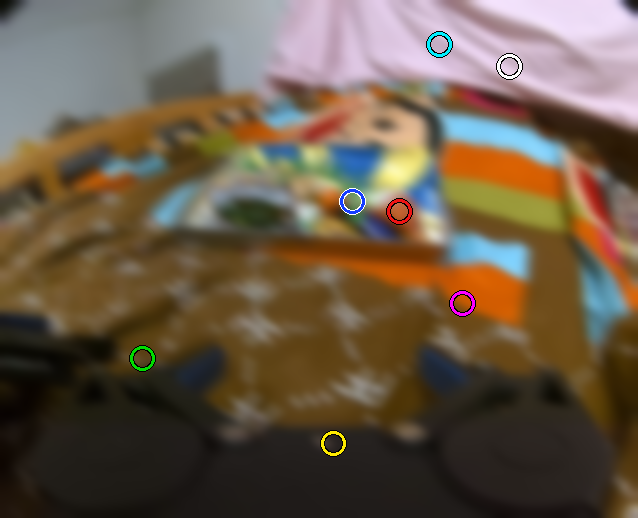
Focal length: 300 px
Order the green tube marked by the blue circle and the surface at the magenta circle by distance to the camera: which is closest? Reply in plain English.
Going with the surface at the magenta circle.
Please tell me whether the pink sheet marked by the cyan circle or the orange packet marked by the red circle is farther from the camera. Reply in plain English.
The pink sheet sits farther back.
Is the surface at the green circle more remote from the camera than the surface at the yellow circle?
Yes.
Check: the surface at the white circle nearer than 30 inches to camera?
Yes.
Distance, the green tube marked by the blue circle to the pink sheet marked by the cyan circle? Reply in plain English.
Around 22.6 inches, point to point.
